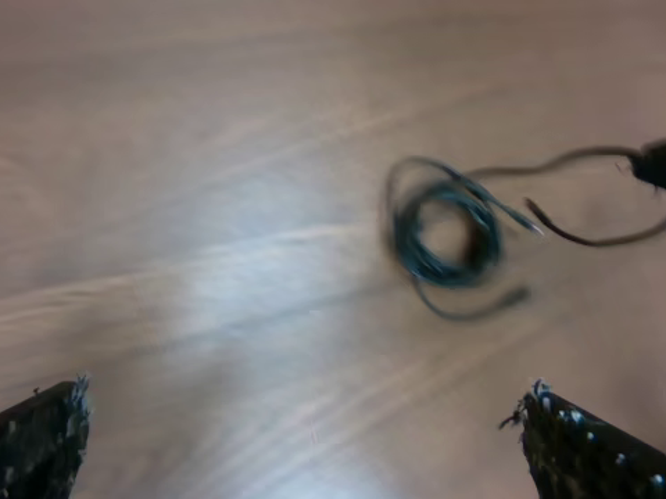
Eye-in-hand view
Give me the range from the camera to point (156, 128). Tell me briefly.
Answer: 42.4 centimeters.
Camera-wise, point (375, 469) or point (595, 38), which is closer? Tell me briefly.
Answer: I'd say point (375, 469).
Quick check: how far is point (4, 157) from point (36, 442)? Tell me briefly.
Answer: I'd say 40.3 centimeters.
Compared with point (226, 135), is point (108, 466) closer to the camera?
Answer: Yes.
